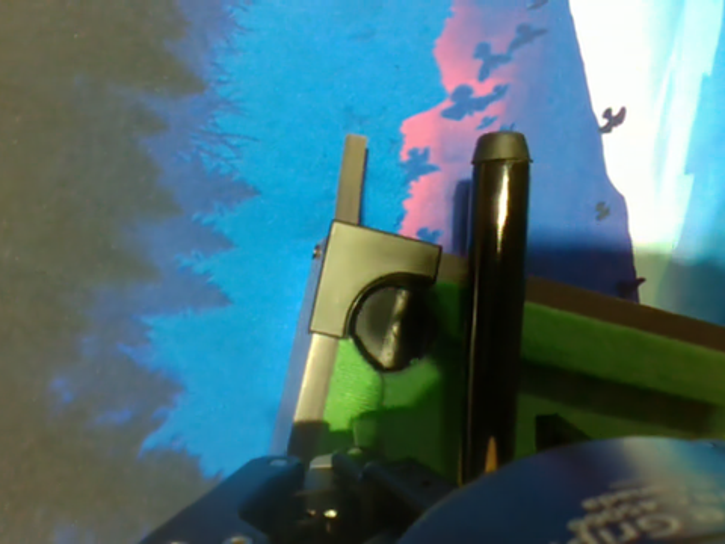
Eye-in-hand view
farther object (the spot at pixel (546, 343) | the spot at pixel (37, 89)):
The spot at pixel (37, 89)
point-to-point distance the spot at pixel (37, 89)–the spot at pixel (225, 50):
80 millimetres
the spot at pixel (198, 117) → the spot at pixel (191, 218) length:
44 millimetres
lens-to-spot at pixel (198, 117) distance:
292 millimetres
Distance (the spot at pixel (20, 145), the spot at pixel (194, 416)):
133 millimetres
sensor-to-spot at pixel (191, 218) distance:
290 millimetres
